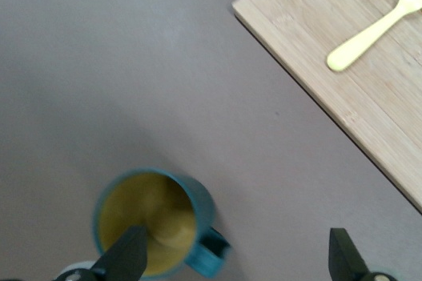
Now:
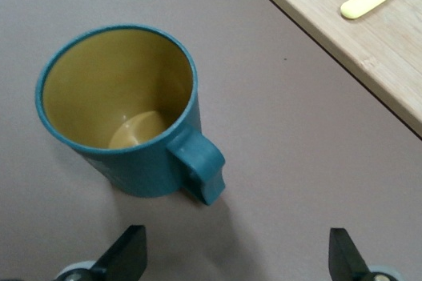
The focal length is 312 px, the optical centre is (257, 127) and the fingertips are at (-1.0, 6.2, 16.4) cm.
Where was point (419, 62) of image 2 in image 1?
[398, 112]
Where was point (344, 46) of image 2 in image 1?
[328, 101]
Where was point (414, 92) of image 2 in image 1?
[388, 146]
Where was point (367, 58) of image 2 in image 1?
[349, 113]
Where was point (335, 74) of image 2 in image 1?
[321, 125]
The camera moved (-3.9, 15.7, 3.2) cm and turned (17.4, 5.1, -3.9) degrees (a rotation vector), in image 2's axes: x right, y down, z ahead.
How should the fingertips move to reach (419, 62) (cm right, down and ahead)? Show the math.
Same point in image 1: (398, 112)
Lens distortion: small
With the camera's turn undone = (398, 112) rotated by (-17.4, -5.1, 3.9) degrees = (367, 216)
Disparity in y = 216 - 62 = 154 px
Pixels from centre = 216 - 127 = 89 px
Depth = (focal length · move down - pixels from centre · move ahead) / disparity = (312 · 15.7 - 89 · 3.2) / 154 = (4898.4 - 284.8) / 154 = 4613.6 / 154 = 30.0 cm
Right of the camera ≈ 15.8 cm
Down from the camera ≈ -6.4 cm
Offset = (right, down, depth) - fingertips = (15.8, -6.4, 30.0) - (-1.0, 6.2, 16.4) = (16.8, -12.6, 13.6) cm
Would closing now pinch that exact spot? no
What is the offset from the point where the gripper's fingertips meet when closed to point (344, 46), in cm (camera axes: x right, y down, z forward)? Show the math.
Same point in image 1: (328, 101)
Lens distortion: small
With the camera's turn undone = (328, 101) rotated by (-17.4, -5.1, 3.9) degrees = (299, 201)
Disparity in y = 201 - 46 = 155 px
Pixels from centre = 201 - 127 = 74 px
Depth = (focal length · move down - pixels from centre · move ahead) / disparity = (312 · 15.7 - 74 · 3.2) / 155 = (4898.4 - 236.8) / 155 = 4661.6 / 155 = 30.1 cm
Right of the camera = (x - centre x) · depth / focal length = (344 - 257) · 30.1 / 312 = 8.4 cm
Down from the camera = (y - centre y) · depth / focal length = (46 - 127) · 30.1 / 312 = -7.8 cm
Offset = (right, down, depth) - fingertips = (8.4, -7.8, 30.1) - (-1.0, 6.2, 16.4) = (9.4, -14.0, 13.7) cm
Would closing now pinch that exact spot? no
